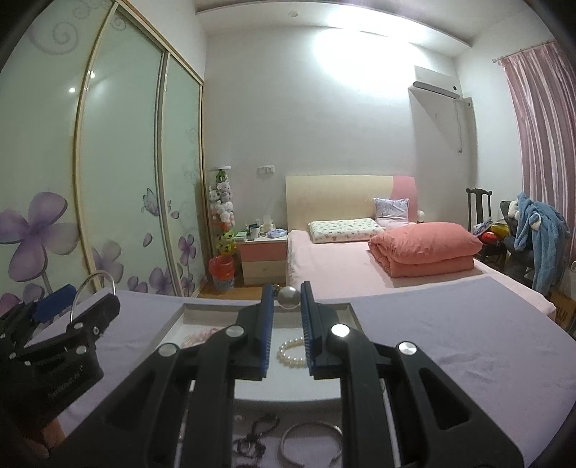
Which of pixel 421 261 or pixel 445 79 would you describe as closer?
pixel 421 261

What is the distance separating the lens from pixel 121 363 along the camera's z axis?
9.51 inches

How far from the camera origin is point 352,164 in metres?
2.198

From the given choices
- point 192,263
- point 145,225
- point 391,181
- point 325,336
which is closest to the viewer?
point 325,336

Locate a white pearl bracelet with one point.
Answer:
(292, 353)

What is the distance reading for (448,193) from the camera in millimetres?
2221

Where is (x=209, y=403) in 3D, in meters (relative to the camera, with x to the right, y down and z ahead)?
(-0.021, 0.046, 0.045)

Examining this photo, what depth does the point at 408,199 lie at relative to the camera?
217.4 cm

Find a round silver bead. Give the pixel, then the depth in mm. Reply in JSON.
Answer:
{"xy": [288, 298], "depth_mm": 119}

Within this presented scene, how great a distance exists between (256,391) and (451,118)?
10.869 feet

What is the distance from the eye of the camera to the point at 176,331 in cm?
35.0

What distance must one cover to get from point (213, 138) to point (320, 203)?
1351mm

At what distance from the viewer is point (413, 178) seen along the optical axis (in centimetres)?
215.7

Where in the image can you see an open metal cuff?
[311, 441]

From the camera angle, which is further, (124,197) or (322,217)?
(322,217)

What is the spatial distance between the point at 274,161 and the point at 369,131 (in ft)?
3.578

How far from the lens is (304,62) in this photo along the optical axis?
1.937 metres

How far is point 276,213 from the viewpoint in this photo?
2.329 metres

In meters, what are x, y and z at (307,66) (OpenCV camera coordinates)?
(0.235, -1.891, 1.951)

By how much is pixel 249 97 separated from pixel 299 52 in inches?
32.61
